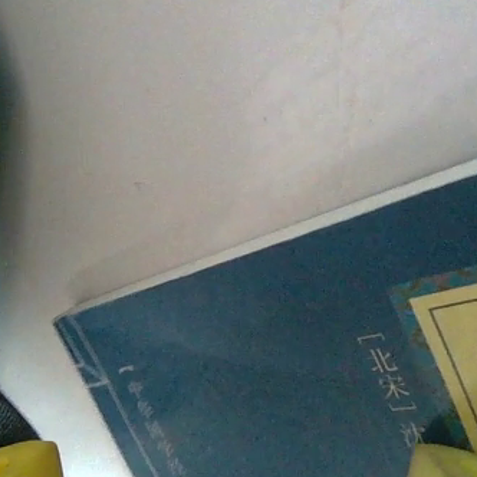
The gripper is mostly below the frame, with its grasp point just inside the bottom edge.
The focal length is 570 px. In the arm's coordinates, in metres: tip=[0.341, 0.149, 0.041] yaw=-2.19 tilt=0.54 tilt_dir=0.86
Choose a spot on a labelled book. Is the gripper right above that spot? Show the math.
Labelled book: at (318, 398)
Where the gripper would land: (283, 413)
Gap right in the image: about 0.007 m
Gap up in the image: about 0.006 m
Image right, in the arm's axes = (cos(yaw), sin(yaw)) = (cos(-2.19), sin(-2.19)) = (-0.580, -0.814)
Image up, in the arm's axes = (-sin(yaw), cos(yaw)) = (0.814, -0.580)
Move = gap right * image right + gap up * image up = 0.007 * (-0.580, -0.814) + 0.006 * (0.814, -0.580) = (0.001, -0.009) m
Target = tip + move = (0.341, 0.149) + (0.001, -0.009) = (0.342, 0.140) m
Distance to move = sqrt(0.001^2 + (-0.009)^2) = 0.009 m
Lined up (within 0.02 m)? 0.009 < 0.02, so yes
